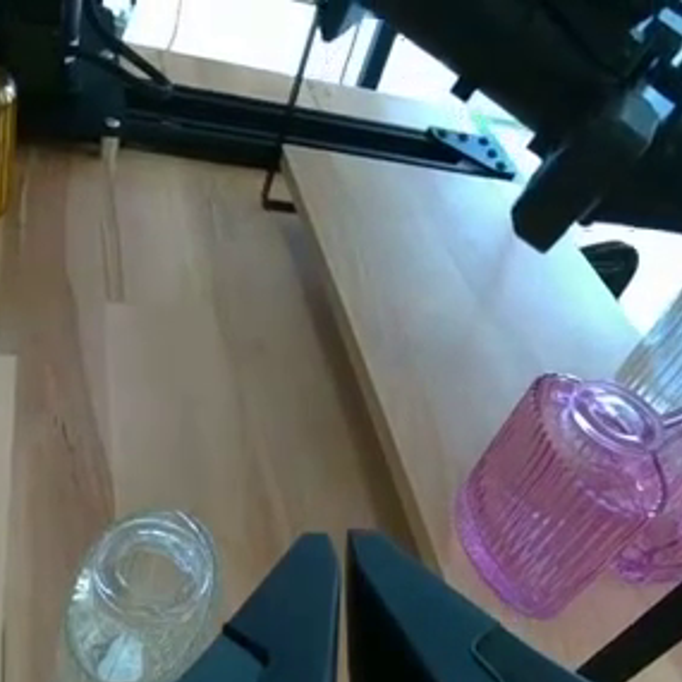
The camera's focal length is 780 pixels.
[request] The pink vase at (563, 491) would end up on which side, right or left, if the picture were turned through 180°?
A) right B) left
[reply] B
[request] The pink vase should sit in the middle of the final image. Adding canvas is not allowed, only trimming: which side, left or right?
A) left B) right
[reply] A
